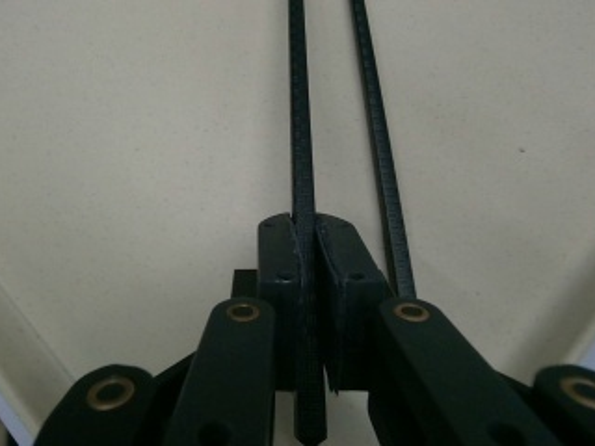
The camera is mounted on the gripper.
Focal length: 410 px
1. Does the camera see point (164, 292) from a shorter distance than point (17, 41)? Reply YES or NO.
YES
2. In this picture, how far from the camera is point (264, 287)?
The depth is 7.5 cm.
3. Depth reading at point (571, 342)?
Around 10.8 cm.
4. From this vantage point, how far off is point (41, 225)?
I'd estimate 11.5 cm.
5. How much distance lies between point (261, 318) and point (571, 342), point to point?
My estimate is 8.7 cm.
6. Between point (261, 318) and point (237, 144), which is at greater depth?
Point (237, 144).
